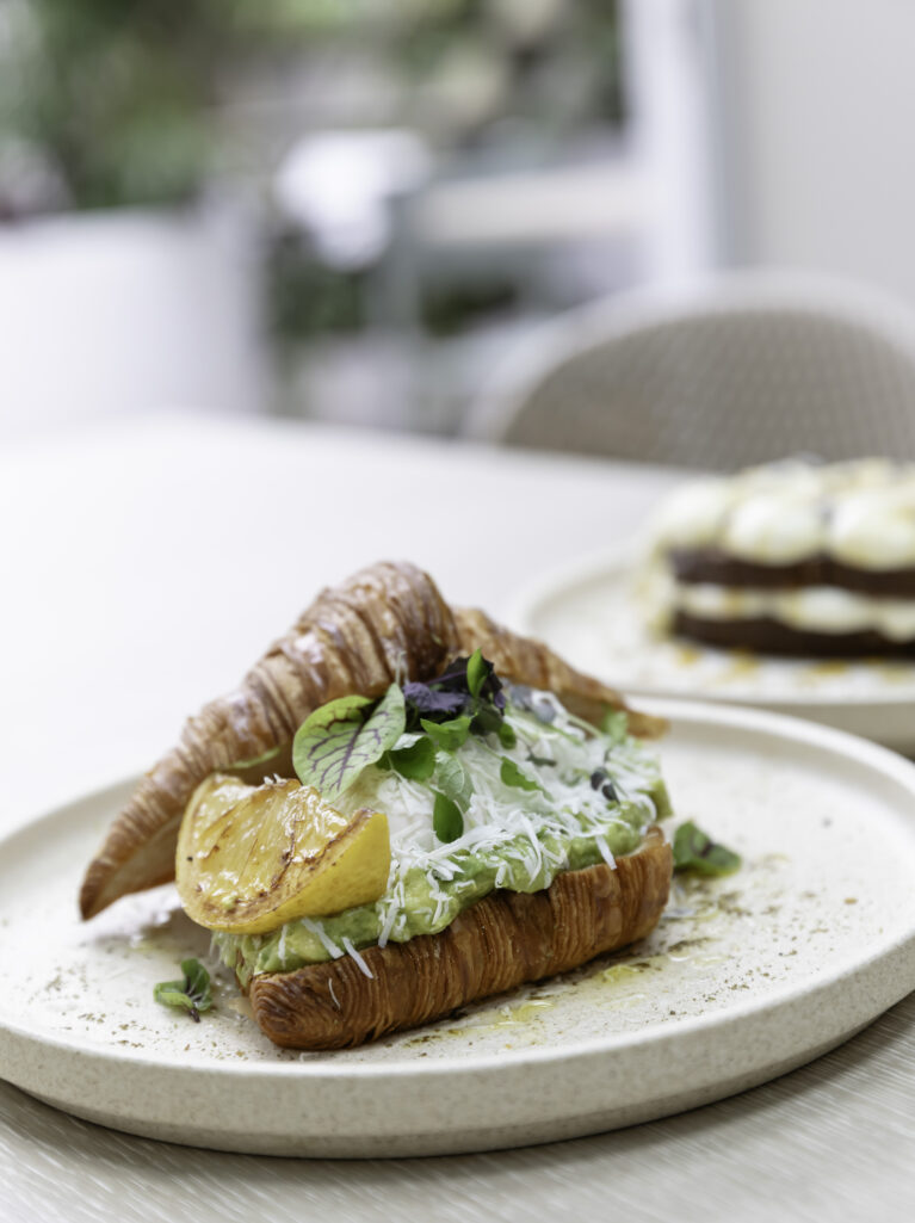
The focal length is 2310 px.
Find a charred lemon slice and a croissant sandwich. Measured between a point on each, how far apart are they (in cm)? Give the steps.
Charred lemon slice: at (276, 857), depth ~ 60.4 cm
Croissant sandwich: at (397, 817), depth ~ 62.0 cm
Offset in the image plane ~ 3.3 cm
Depth offset = 62.0 - 60.4 = 1.6 cm
Straight-line distance = sqrt(offset in the image plane**2 + depth offset**2) = sqrt(3.3**2 + 1.6**2) = 3.7 cm
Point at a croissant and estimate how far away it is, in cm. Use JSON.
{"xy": [304, 680], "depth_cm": 65.1}
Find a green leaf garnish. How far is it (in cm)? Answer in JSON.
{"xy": [346, 740], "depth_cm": 63.1}
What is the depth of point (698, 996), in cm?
60.3
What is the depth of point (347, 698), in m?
0.636
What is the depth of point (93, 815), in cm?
75.7
